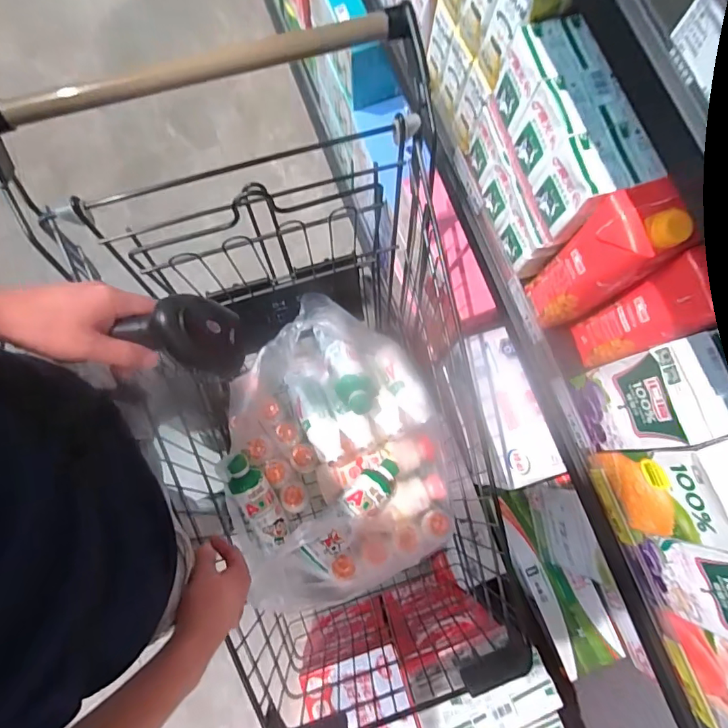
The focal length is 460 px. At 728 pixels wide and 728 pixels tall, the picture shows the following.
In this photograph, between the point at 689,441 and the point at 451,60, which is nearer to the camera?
the point at 689,441

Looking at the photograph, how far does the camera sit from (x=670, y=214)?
38.6 cm

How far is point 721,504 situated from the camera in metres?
0.389

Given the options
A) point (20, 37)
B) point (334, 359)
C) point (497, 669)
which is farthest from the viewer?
point (20, 37)

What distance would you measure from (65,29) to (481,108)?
1915 mm

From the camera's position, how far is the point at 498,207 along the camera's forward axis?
1.967 ft

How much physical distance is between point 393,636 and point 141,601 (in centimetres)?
51.0

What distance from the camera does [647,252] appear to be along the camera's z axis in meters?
0.400

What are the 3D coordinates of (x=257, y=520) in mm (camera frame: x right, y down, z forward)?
(-170, 250, 745)

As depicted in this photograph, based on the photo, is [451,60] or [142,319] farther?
[451,60]

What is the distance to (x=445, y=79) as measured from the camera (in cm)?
62.3

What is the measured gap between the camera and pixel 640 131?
43.8cm

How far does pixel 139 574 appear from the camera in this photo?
0.379 metres

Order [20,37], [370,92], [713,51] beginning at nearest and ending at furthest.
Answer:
1. [713,51]
2. [370,92]
3. [20,37]

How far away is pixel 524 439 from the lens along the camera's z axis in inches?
30.63

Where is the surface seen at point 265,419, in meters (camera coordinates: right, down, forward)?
(-0.171, 0.096, 0.806)

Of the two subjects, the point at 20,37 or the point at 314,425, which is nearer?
the point at 314,425

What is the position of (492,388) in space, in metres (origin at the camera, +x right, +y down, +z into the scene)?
(0.221, 0.043, 0.803)

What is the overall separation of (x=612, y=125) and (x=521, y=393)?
0.451 meters

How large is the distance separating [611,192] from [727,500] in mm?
281

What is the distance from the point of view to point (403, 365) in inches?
29.37

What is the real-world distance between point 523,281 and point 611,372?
0.640 ft

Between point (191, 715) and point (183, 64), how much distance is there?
4.754ft
